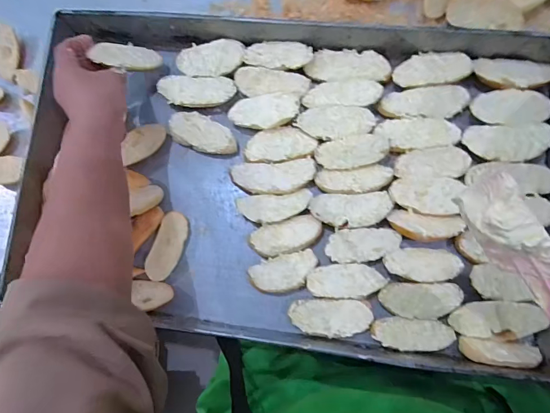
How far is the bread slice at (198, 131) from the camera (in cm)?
45.7
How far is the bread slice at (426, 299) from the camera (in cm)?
39.5
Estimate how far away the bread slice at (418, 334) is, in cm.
39.7
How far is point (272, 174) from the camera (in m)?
0.432
